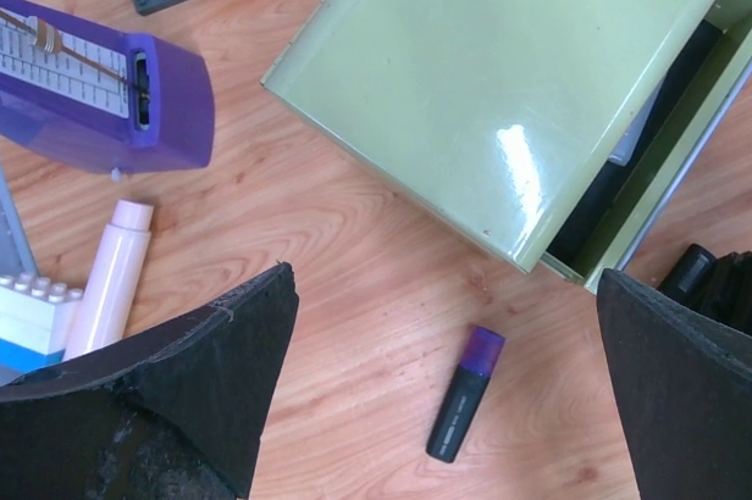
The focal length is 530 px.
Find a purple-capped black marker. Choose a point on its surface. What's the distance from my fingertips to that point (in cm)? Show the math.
Where the fingertips would meet: at (445, 277), depth ≈ 14.9 cm
Purple-capped black marker: at (471, 378), depth ≈ 40.0 cm
Ahead = object depth - fingertip depth = 40.0 - 14.9 = 25.1 cm
Right of the fingertips ≈ 1.8 cm
Down from the fingertips ≈ 10.6 cm
Distance = √(ahead² + right² + down²) = √(25.1² + 1.8² + 10.6²) = 27.3 cm
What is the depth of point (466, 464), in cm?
41.3
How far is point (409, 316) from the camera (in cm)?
41.9
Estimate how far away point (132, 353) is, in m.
0.09
